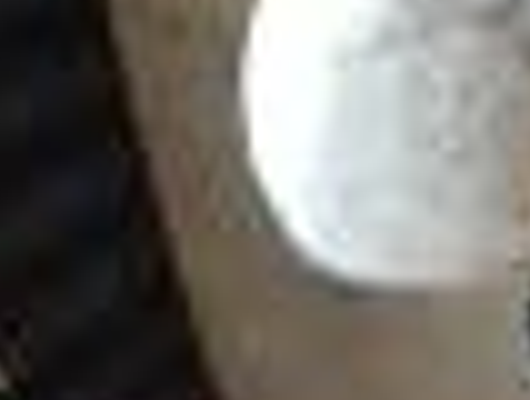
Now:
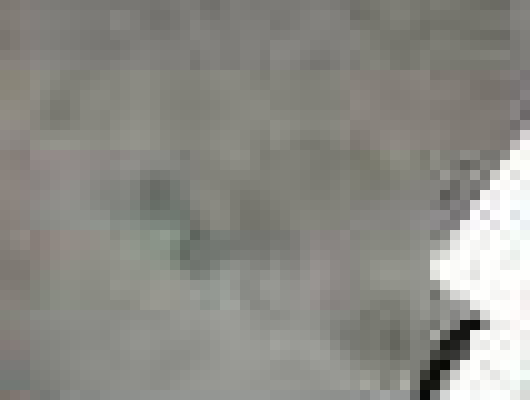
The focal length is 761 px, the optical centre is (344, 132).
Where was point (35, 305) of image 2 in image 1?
out of view
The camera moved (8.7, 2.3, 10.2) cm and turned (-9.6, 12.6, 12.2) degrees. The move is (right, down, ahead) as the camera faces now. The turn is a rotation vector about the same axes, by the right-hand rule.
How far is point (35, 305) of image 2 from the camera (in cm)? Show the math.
In image 1: out of view, so can't triangulate
Estimated depth ≈ 19.1 cm
